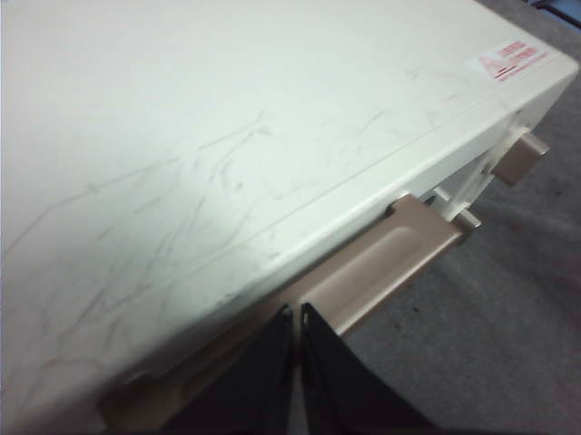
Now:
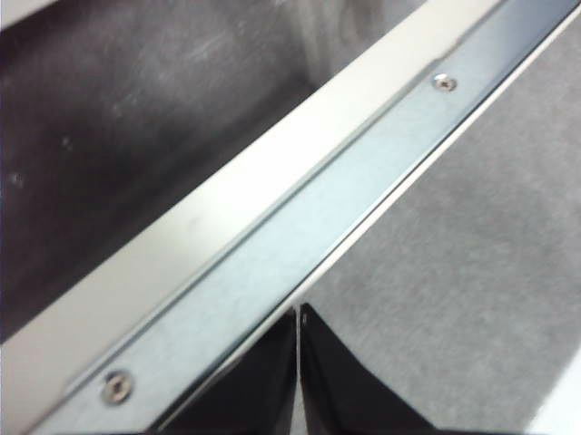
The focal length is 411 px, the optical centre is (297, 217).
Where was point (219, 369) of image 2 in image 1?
moved
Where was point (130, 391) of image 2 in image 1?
out of view
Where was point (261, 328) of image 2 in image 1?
moved
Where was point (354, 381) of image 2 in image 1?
on the gripper
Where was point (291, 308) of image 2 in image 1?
on the gripper
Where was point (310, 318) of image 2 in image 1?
on the gripper
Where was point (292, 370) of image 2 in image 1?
on the gripper
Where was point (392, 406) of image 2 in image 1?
on the gripper
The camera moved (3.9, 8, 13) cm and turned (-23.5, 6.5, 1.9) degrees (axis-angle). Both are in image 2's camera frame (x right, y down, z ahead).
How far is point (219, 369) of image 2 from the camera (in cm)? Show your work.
Match in image 1: it moved, so can't triangulate
Depth ≈ 9.0 cm
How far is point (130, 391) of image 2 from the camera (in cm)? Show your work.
Match in image 1: out of view, so can't triangulate
Depth ≈ 8.8 cm
